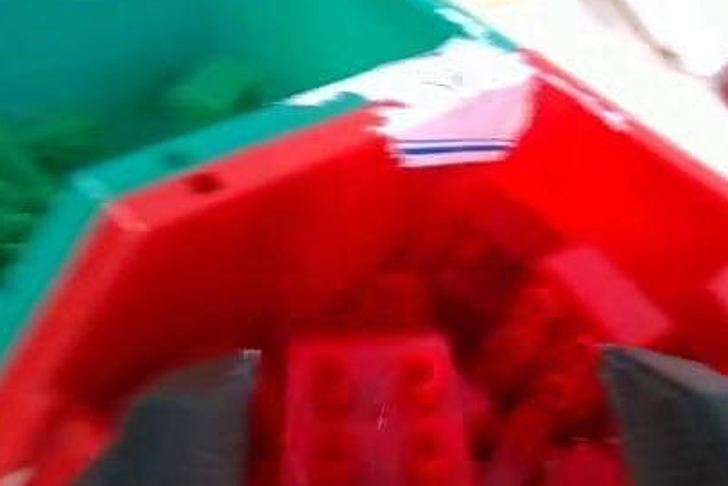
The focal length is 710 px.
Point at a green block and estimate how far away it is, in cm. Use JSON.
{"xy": [219, 88], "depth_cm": 25.1}
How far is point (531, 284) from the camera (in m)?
0.179
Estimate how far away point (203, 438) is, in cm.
7.6
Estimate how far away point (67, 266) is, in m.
0.130
